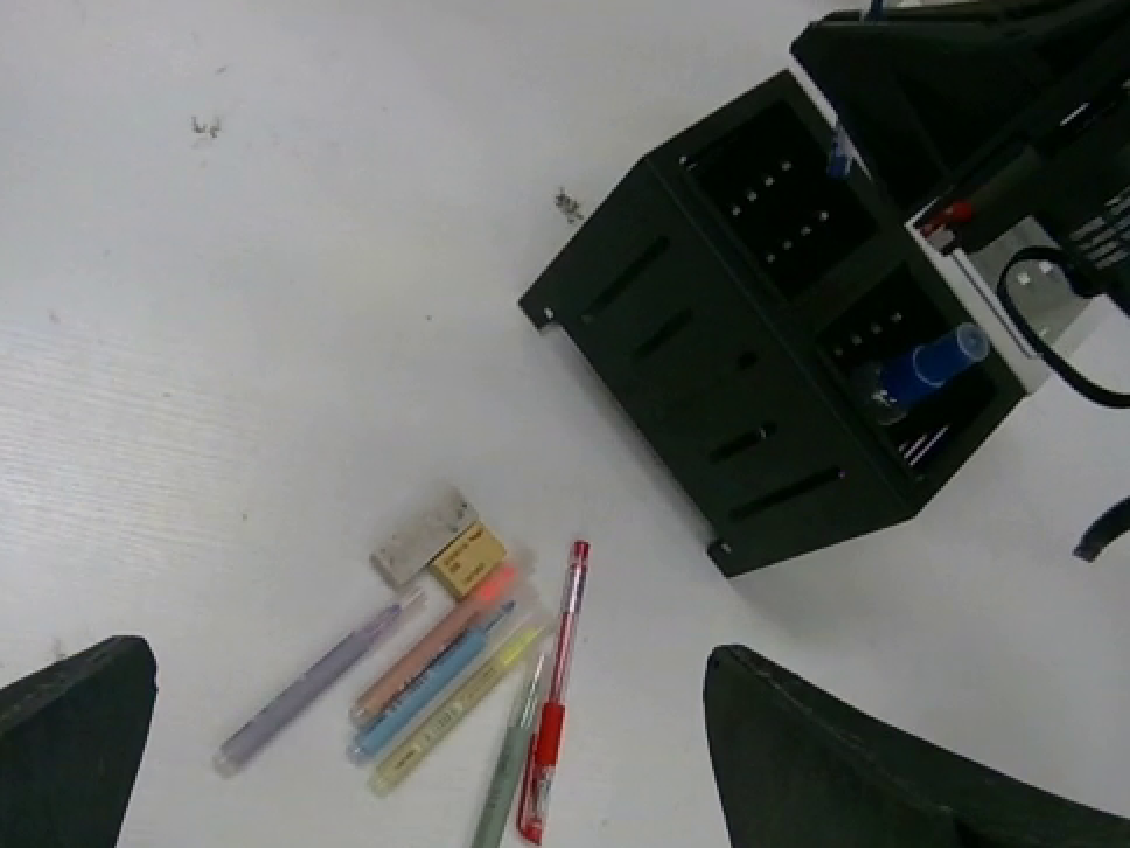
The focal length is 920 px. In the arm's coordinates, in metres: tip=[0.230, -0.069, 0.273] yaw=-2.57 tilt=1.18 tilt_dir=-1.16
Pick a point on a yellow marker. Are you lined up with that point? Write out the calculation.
Yellow marker: pixel (428, 737)
Going straight down, the gripper lands at: (229, 744)
Error right in the image ≈ 0.086 m
Error up in the image ≈ 0.005 m
Image right, in the arm's axes = (cos(yaw), sin(yaw)) = (cos(-2.57), sin(-2.57)) = (-0.841, -0.541)
Image up, in the arm's axes = (-sin(yaw), cos(yaw)) = (0.541, -0.841)
Move = error right × image right + error up × image up = 0.086 × (-0.841, -0.541) + 0.005 × (0.541, -0.841) = (-0.070, -0.051) m
New position = tip + move = (0.230, -0.069) + (-0.070, -0.051) = (0.160, -0.120) m
Length of the move = √((-0.070)² + (-0.051)²) = 0.087 m
Lined up (within 0.02 m)? 0.087 ≥ 0.02, so no
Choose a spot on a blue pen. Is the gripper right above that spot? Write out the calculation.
Blue pen: pixel (454, 662)
Going straight down, the gripper lands at: (229, 744)
Error right in the image ≈ 0.098 m
Error up in the image ≈ 0.039 m
Image right, in the arm's axes = (cos(yaw), sin(yaw)) = (cos(-2.57), sin(-2.57)) = (-0.841, -0.541)
Image up, in the arm's axes = (-sin(yaw), cos(yaw)) = (0.541, -0.841)
Move = error right × image right + error up × image up = 0.098 × (-0.841, -0.541) + 0.039 × (0.541, -0.841) = (-0.061, -0.086) m
New position = tip + move = (0.230, -0.069) + (-0.061, -0.086) = (0.169, -0.155) m
Length of the move = √((-0.061)² + (-0.086)²) = 0.105 m
Lined up (within 0.02 m)? 0.105 ≥ 0.02, so no
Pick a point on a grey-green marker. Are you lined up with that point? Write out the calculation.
Grey-green marker: pixel (521, 727)
Going straight down, the gripper lands at: (229, 744)
Error right in the image ≈ 0.133 m
Error up in the image ≈ 0.011 m
Image right, in the arm's axes = (cos(yaw), sin(yaw)) = (cos(-2.57), sin(-2.57)) = (-0.841, -0.541)
Image up, in the arm's axes = (-sin(yaw), cos(yaw)) = (0.541, -0.841)
Move = error right × image right + error up × image up = 0.133 × (-0.841, -0.541) + 0.011 × (0.541, -0.841) = (-0.106, -0.081) m
New position = tip + move = (0.230, -0.069) + (-0.106, -0.081) = (0.124, -0.150) m
Length of the move = √((-0.106)² + (-0.081)²) = 0.133 m
Lined up (within 0.02 m)? 0.133 ≥ 0.02, so no
